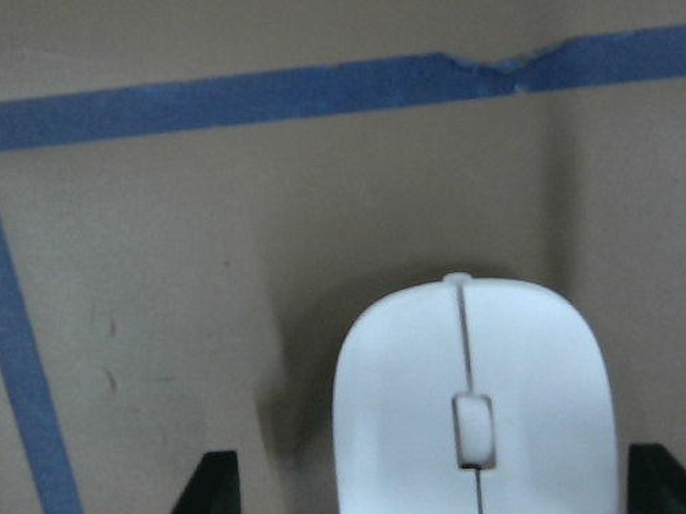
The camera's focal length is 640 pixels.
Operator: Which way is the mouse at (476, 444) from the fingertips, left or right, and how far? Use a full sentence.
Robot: The left/right gap between the gripper fingers and the mouse at (476, 444) measures 0.007 m to the right.
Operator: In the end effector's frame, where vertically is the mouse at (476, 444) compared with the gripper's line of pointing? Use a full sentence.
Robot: In the end effector frame, the vertical misalignment between the approach axis and the mouse at (476, 444) is 0.019 m up.
